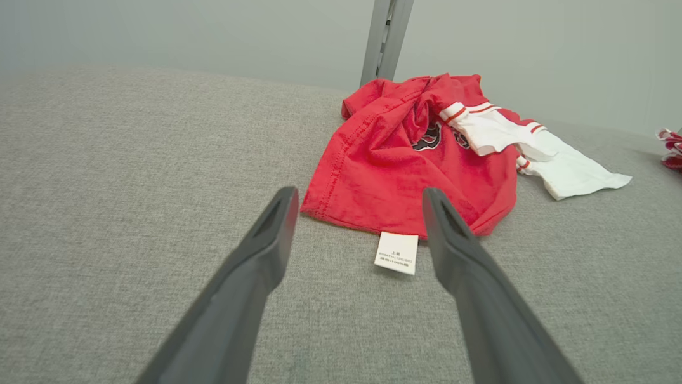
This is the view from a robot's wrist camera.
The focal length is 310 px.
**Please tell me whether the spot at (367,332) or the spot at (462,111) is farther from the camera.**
the spot at (462,111)

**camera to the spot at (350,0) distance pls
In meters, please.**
approx. 0.598m

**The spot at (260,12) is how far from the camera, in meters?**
approx. 0.601m

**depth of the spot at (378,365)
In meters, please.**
approx. 0.158m

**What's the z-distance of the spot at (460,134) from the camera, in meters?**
approx. 0.286m

